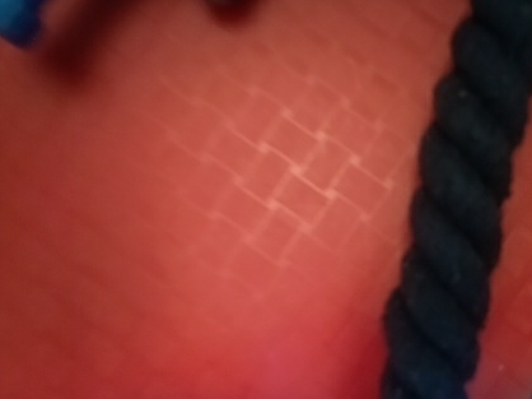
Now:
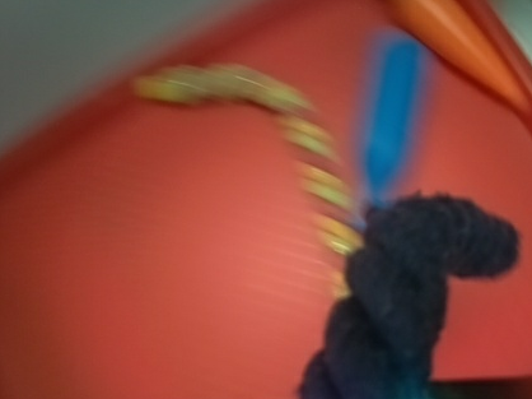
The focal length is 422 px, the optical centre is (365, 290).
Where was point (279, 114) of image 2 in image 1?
out of view
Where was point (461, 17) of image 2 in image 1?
out of view
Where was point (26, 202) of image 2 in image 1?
out of view
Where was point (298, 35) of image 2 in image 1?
out of view
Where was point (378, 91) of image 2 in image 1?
out of view
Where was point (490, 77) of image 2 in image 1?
out of view
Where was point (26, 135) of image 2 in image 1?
out of view
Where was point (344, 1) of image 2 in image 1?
out of view
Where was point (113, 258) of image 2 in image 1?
out of view
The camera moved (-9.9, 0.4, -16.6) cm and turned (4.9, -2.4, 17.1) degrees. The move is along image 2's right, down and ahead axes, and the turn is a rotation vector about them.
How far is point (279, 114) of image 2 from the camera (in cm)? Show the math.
Match in image 1: out of view, so can't triangulate
Estimated depth ≈ 25.6 cm
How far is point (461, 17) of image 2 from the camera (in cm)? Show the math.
Match in image 1: out of view, so can't triangulate
Estimated depth ≈ 24.3 cm
